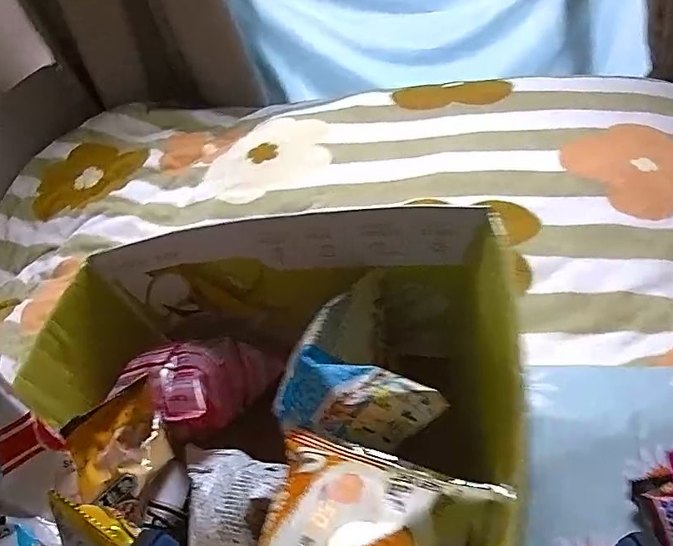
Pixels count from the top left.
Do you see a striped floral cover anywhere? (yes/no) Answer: Yes.
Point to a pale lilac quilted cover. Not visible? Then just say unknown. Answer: unknown
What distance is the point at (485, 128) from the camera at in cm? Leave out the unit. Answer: 94.3
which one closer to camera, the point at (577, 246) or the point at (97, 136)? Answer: point at (577, 246)
